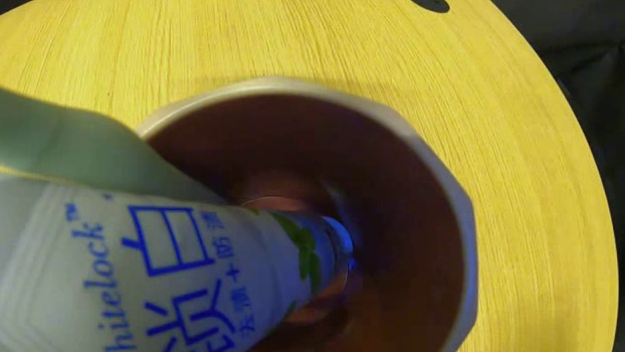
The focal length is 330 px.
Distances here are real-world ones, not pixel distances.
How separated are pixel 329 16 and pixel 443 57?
120 mm

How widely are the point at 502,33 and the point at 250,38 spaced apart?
11.77 inches

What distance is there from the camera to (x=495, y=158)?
26.8 cm

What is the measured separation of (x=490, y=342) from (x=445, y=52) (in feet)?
1.03

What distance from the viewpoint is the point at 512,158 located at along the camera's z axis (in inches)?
10.72

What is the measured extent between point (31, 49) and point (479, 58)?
1.527 feet

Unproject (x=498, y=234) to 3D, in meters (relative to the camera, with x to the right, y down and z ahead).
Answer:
(0.166, 0.053, 0.246)

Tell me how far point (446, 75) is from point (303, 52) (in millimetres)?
139

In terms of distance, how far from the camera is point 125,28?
0.23 m

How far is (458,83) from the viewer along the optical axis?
0.928ft

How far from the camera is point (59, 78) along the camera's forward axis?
217 millimetres

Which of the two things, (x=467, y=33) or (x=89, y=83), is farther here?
(x=467, y=33)

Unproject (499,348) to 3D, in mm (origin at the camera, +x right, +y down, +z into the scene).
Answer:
(180, 170, 218)

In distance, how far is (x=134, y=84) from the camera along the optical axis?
0.23 metres

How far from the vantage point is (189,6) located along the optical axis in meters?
0.24

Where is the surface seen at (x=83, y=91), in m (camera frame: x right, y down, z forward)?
(-0.195, -0.093, 0.221)

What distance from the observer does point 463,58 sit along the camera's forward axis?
29.2cm

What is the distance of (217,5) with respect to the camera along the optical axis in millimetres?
250

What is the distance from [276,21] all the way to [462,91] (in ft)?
0.61
